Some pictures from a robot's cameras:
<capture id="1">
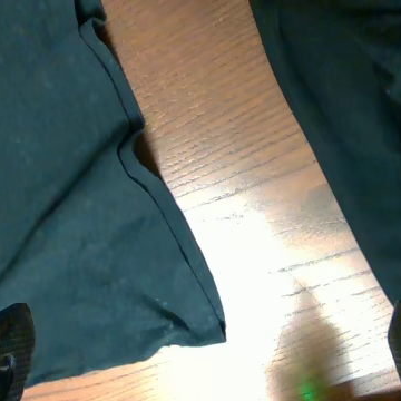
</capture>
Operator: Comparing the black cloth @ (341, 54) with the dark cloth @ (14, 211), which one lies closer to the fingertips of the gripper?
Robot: the black cloth
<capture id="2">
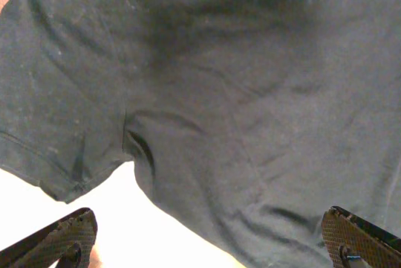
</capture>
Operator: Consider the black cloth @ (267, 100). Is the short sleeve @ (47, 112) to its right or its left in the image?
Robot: left
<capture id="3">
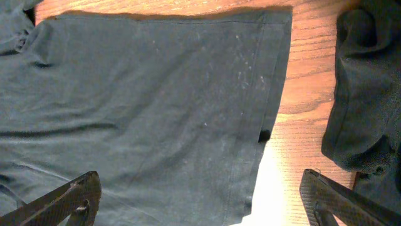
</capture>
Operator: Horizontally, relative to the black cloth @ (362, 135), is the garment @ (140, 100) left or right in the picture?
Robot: left
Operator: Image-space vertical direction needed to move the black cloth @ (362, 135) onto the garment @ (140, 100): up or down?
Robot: up
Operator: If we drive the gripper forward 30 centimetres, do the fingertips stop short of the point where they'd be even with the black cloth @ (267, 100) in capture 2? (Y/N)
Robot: N
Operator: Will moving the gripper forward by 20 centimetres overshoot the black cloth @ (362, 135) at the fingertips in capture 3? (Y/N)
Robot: Y
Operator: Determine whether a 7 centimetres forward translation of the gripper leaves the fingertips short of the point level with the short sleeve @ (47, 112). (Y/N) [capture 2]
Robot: Y
